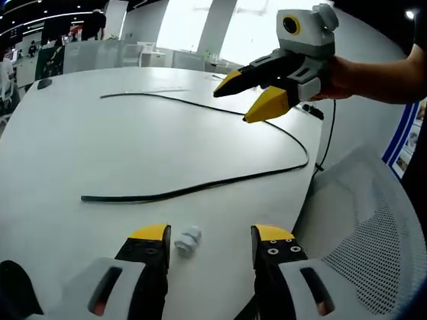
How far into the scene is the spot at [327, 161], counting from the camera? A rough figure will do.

about 2.18 metres

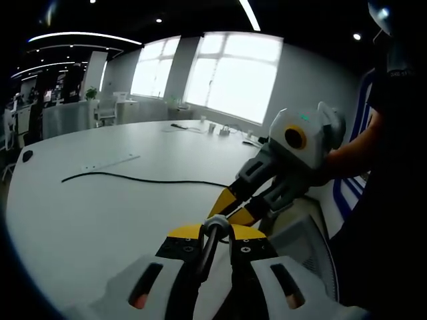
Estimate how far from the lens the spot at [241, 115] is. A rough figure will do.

about 2.58 metres

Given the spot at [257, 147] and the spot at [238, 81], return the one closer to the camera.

the spot at [257, 147]

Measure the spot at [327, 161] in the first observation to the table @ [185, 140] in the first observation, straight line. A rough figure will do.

about 2.67 metres

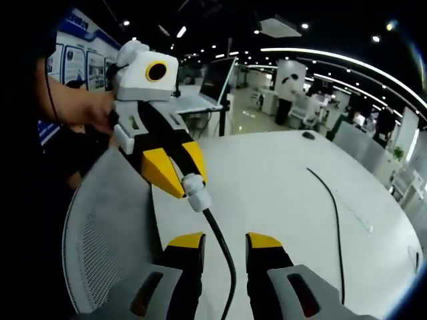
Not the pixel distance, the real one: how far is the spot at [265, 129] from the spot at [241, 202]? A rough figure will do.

about 2.88 metres

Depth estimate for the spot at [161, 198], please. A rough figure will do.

about 0.35 metres

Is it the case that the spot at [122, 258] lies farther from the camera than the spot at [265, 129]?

no

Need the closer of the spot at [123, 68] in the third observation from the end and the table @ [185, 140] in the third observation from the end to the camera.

the table @ [185, 140] in the third observation from the end

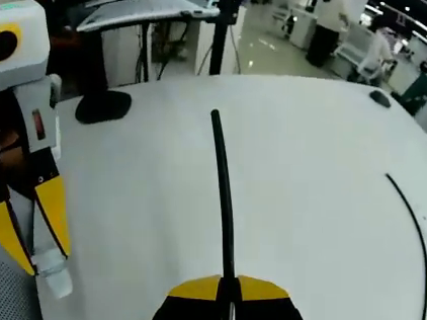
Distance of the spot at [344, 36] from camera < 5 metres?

yes

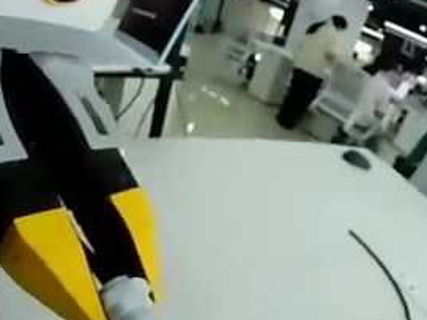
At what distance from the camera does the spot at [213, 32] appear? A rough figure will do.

about 5.58 metres

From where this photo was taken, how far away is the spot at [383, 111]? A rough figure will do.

about 2.97 metres

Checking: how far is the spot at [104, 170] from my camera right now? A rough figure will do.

about 0.13 metres

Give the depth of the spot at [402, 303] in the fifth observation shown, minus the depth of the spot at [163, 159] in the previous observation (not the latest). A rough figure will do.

0.17 metres

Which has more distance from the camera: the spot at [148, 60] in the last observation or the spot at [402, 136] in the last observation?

the spot at [402, 136] in the last observation

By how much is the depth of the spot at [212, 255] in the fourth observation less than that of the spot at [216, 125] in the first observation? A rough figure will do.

0.24 metres

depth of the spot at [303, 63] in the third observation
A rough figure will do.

about 3.79 metres

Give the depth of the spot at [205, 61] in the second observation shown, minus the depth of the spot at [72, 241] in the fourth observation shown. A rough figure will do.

2.40 metres

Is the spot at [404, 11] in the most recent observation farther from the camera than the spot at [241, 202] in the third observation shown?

yes

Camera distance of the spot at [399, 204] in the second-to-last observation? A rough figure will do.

about 0.28 metres

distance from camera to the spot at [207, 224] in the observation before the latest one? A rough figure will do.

about 0.22 metres

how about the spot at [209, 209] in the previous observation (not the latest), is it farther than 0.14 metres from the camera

yes

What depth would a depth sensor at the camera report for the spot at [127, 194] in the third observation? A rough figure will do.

about 0.27 metres

